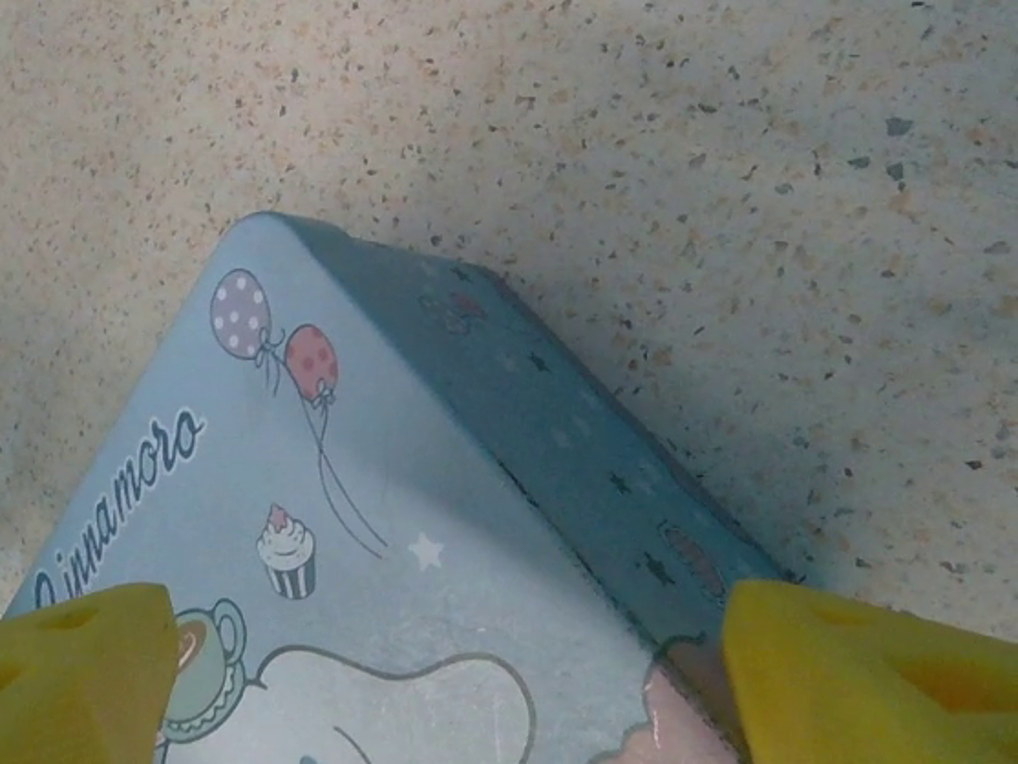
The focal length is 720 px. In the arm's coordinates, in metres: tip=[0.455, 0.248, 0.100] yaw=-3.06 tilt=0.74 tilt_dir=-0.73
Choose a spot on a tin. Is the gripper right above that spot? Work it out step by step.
Tin: pixel (397, 527)
Where the gripper would land: (492, 593)
Offset right in the image ≈ -0.017 m
Offset up in the image ≈ 0.007 m
Image right, in the arm's axes = (cos(yaw), sin(yaw)) = (cos(-3.06), sin(-3.06)) = (-0.997, -0.082)
Image up, in the arm's axes = (-sin(yaw), cos(yaw)) = (0.082, -0.997)
Move = offset right × image right + offset up × image up = -0.017 × (-0.997, -0.082) + 0.007 × (0.082, -0.997) = (0.018, -0.006) m
Target = tip + move = (0.455, 0.248) + (0.018, -0.006) = (0.473, 0.242) m
Length of the move = √(0.018² + (-0.006)²) = 0.019 m
Lined up (within 0.02 m)? 0.019 < 0.02, so yes
